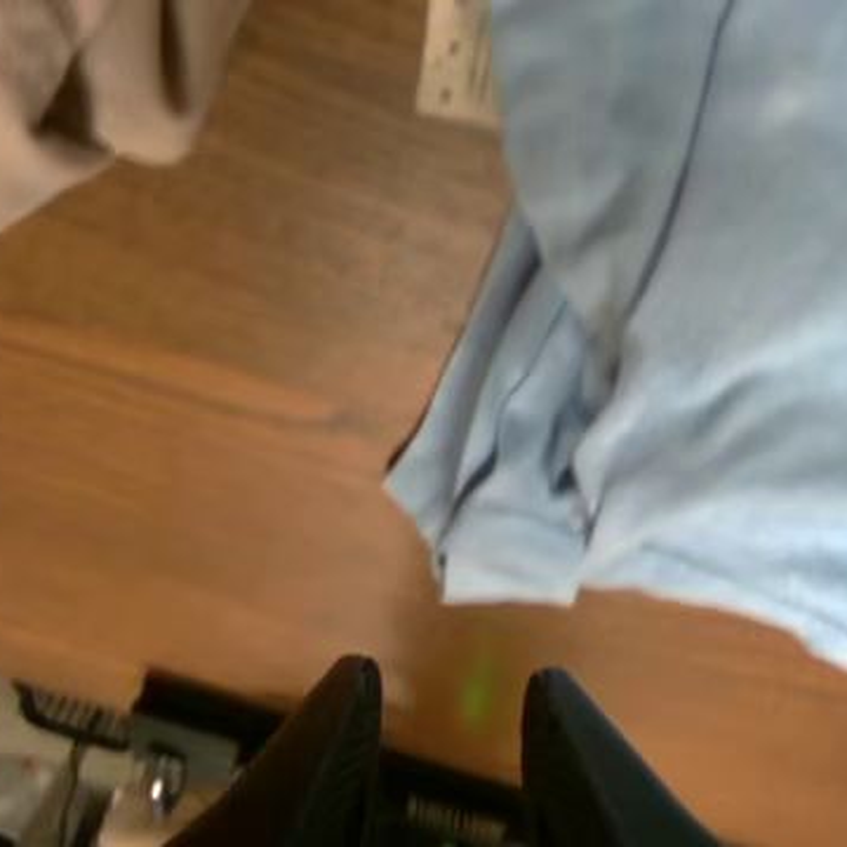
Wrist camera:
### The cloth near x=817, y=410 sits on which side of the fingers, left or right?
right

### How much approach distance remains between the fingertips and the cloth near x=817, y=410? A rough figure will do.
about 6 centimeters

